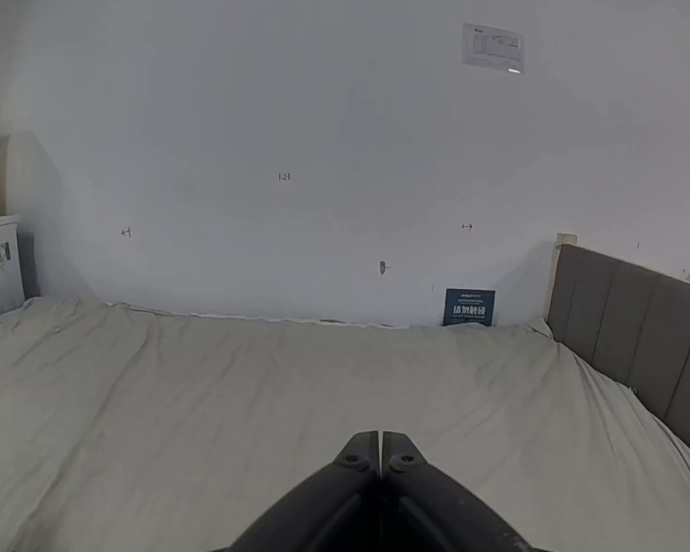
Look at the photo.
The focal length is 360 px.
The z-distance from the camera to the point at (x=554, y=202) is 107.6 centimetres.
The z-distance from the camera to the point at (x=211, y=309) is 124.8 centimetres.
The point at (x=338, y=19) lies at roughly 99.8 centimetres from the camera.
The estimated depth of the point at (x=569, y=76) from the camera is 96.7 centimetres.
